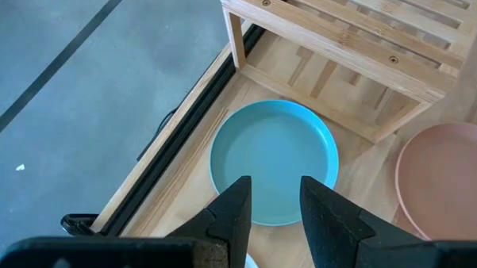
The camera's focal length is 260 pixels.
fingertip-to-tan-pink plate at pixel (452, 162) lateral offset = right by 28.0 centimetres
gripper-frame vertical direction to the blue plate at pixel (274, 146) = down
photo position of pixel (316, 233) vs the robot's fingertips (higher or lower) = lower
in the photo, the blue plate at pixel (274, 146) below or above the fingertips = above
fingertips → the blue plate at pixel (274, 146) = 29.0 centimetres
